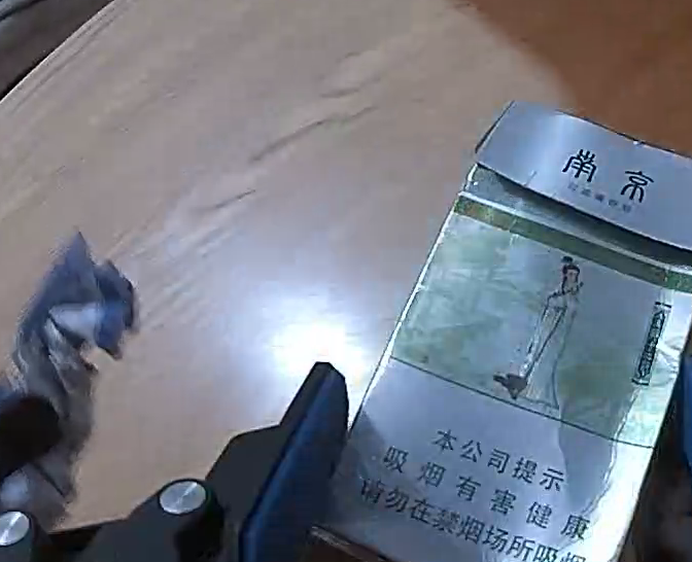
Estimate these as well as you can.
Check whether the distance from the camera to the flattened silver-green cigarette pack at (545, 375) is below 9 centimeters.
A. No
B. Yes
A
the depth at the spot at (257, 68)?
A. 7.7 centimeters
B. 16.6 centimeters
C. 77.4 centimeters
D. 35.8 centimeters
D
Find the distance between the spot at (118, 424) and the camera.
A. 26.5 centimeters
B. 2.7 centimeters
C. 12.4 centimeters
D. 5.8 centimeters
A
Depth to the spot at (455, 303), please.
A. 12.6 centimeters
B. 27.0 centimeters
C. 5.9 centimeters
A
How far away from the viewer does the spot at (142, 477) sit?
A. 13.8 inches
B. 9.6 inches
B
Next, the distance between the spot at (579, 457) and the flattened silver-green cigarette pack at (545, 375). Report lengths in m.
0.017 meters.
